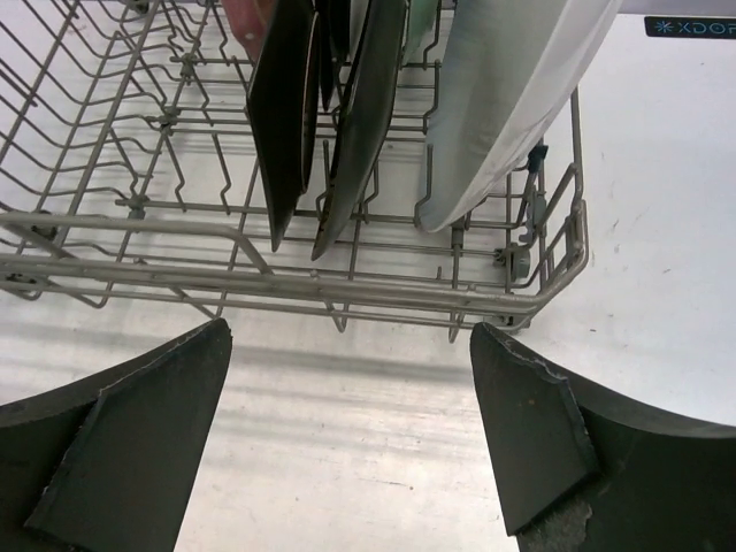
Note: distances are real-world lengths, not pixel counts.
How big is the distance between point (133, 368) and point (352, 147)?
18.3 centimetres

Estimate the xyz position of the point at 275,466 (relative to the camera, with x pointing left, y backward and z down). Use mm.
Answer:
(75, -364, 149)

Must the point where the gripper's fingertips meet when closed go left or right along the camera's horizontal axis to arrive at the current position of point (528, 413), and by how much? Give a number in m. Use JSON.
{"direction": "right", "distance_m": 0.042}

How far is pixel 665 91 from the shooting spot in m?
0.481

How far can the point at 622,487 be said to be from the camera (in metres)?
0.064

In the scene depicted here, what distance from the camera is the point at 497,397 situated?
12.2 centimetres

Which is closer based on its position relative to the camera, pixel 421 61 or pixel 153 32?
pixel 421 61

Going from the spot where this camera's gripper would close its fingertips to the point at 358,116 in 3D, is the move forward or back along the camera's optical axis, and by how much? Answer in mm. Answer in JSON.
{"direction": "forward", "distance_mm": 85}

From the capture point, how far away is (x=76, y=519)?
0.073m

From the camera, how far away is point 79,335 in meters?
0.422

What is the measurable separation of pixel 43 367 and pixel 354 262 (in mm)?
304

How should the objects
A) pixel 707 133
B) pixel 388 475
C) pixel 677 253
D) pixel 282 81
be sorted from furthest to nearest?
pixel 707 133
pixel 677 253
pixel 388 475
pixel 282 81

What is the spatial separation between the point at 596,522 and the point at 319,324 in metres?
0.345

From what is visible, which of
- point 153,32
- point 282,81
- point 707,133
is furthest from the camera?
point 153,32

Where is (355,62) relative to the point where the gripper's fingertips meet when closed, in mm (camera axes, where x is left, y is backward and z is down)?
(0, -79, -129)

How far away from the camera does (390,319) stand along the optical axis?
1.321ft

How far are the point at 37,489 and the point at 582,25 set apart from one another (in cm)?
20.4

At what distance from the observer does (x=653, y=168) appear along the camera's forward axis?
0.444m

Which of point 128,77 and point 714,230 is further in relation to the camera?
point 128,77

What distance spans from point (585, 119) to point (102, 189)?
514 millimetres

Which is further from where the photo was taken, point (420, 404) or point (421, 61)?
point (421, 61)

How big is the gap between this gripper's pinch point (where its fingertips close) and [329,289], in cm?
11.4

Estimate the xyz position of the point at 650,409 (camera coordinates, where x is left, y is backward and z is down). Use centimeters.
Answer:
(-5.1, -8.1, 2.3)

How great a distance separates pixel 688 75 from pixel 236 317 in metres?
0.543

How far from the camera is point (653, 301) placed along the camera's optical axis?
0.392 m

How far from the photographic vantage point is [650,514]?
61 millimetres

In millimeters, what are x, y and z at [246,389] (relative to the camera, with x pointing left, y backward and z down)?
(105, -390, 92)
